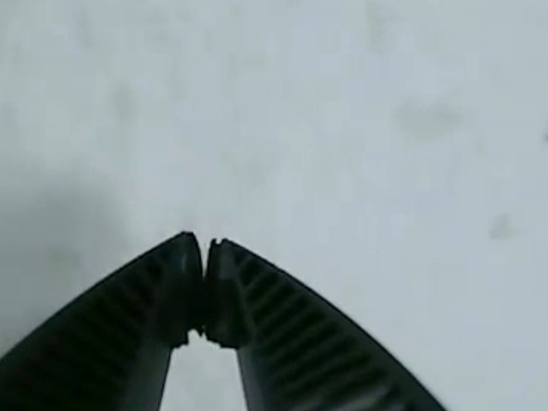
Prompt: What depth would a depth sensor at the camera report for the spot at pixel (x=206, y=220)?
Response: It's 7.1 inches away.

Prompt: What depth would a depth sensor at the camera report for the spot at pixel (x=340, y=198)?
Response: It's 7.7 inches away.

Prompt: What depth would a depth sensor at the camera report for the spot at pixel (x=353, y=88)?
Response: It's 7.8 inches away.

